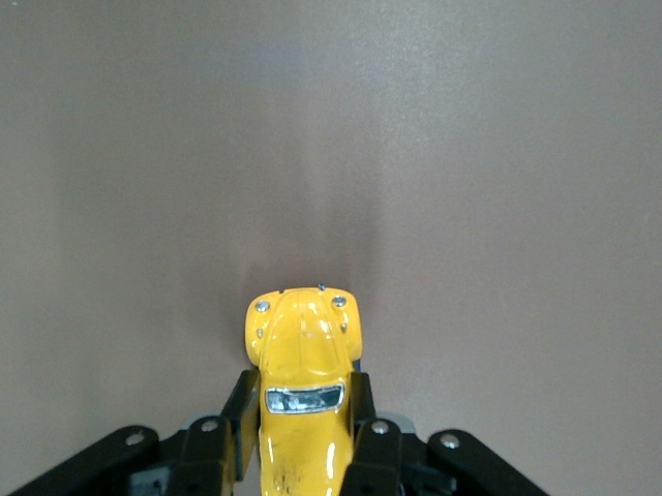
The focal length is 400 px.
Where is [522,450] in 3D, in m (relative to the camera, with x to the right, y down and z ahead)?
(0.088, 0.094, 0.185)

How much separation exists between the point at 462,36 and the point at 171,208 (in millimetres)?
145

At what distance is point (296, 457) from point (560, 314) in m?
0.131

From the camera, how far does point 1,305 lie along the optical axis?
6.70 inches

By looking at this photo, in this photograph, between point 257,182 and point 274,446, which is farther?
point 257,182

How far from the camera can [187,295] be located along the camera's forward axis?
0.568 feet

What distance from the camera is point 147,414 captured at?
176 mm

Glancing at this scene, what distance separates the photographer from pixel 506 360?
18.1 centimetres

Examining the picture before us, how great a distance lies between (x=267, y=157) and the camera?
0.170m

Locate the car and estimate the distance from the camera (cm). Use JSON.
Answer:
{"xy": [302, 383], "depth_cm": 14.2}

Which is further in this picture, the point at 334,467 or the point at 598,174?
the point at 598,174

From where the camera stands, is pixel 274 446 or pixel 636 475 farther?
pixel 636 475

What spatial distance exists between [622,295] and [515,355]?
0.056 meters

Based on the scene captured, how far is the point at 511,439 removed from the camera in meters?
0.184

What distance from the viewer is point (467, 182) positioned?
0.174 metres

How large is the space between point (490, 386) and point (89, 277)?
18.4 centimetres

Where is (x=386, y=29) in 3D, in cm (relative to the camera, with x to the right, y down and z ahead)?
(2.2, -9.3, 16.8)

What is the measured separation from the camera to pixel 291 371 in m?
0.144
